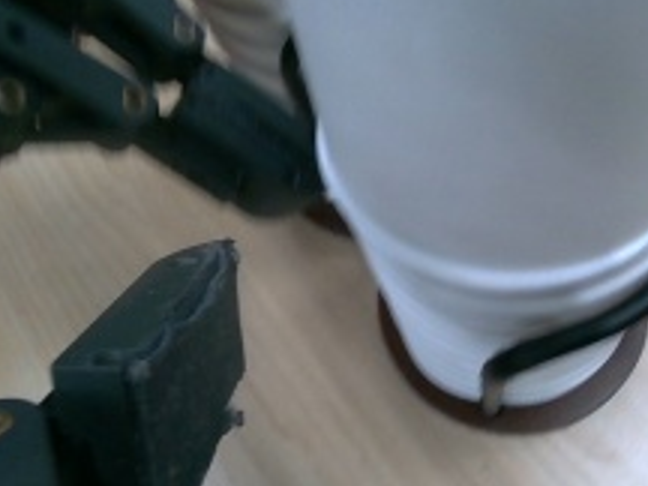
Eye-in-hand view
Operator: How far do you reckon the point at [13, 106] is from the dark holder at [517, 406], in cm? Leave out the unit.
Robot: 18.8
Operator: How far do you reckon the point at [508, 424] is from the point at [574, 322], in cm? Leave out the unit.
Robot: 11.2
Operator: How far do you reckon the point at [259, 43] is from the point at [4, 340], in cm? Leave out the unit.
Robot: 21.3
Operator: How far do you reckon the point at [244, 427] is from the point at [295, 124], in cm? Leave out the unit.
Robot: 16.2
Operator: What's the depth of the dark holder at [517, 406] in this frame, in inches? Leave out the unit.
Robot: 9.3
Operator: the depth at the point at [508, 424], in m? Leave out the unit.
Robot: 0.236
